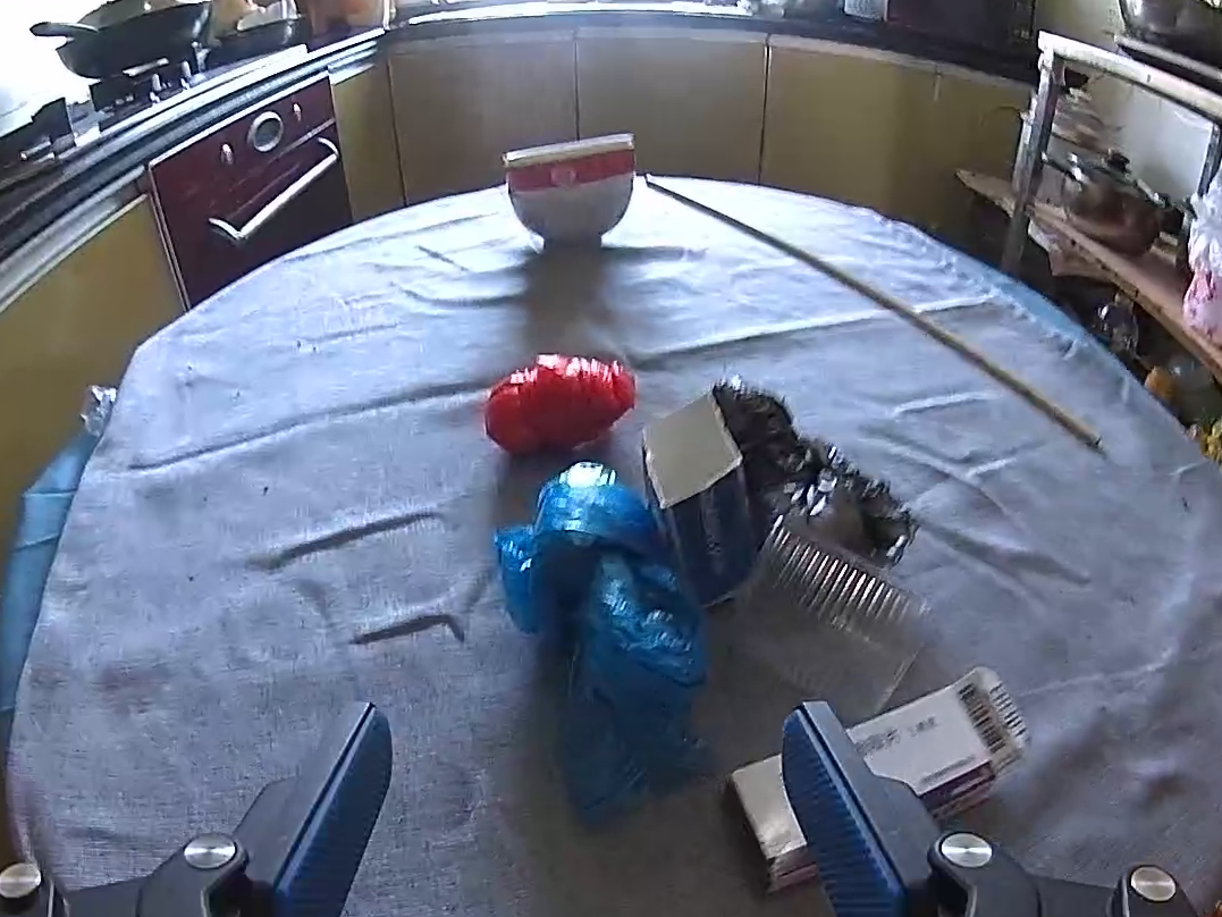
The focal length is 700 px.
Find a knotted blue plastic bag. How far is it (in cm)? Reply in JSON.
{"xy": [584, 574], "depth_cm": 26.1}
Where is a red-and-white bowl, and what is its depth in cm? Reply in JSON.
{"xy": [572, 190], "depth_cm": 53.2}
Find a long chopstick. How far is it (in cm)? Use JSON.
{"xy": [881, 297], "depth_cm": 53.2}
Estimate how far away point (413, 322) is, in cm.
51.3
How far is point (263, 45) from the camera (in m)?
1.320
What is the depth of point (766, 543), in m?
0.277
